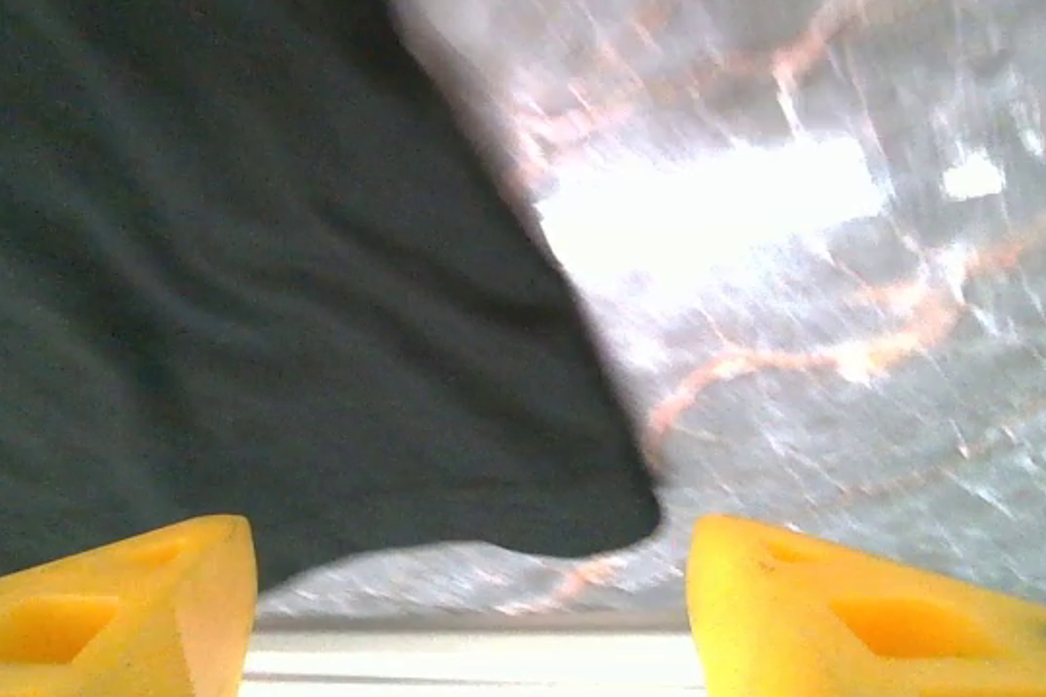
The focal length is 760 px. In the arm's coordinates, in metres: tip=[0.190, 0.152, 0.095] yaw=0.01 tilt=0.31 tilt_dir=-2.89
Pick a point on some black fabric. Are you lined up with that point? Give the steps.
Black fabric: pixel (184, 256)
Going straight down, the gripper lands at: (581, 247)
Offset right in the picture ≈ -0.098 m
Offset up in the picture ≈ -0.016 m
Picture right, in the arm's axes = (cos(yaw), sin(yaw)) = (cos(0.01), sin(0.01)) = (1.000, 0.010)
Picture up, in the arm's axes = (-sin(yaw), cos(yaw)) = (-0.010, 1.000)
Move = offset right · picture right + offset up · picture up = -0.098 · (1.000, 0.010) + (-0.016) · (-0.010, 1.000) = (-0.098, -0.017) m
New position = tip + move = (0.190, 0.152) + (-0.098, -0.017) = (0.092, 0.135) m
Distance to move = √((-0.098)² + (-0.017)²) = 0.099 m
Lined up (within 0.02 m)? 0.099 ≥ 0.02, so no
